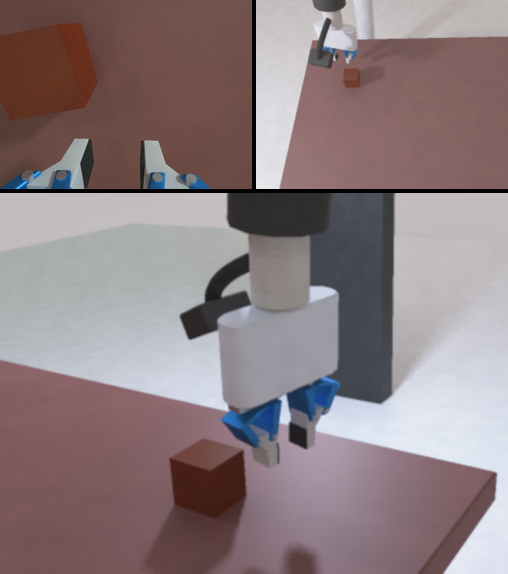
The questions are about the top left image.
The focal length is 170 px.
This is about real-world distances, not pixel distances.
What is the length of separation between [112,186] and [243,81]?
0.158 meters

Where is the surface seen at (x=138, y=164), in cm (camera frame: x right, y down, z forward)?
(1.2, 6.9, 16.9)

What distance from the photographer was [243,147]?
158 mm

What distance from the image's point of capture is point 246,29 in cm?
11.8

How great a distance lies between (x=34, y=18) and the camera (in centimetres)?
12.0

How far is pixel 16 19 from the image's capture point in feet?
0.395

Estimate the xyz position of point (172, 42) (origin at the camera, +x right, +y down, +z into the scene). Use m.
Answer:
(0.033, -0.037, 0.123)

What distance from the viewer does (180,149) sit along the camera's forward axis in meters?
0.160

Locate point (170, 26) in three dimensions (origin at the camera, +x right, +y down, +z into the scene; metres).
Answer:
(0.031, -0.046, 0.119)

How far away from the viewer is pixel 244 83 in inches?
5.25

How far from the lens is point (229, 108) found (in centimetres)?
14.2

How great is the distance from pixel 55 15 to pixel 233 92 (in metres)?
0.143

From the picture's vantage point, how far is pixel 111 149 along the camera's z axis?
162mm

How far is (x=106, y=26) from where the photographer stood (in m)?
0.120
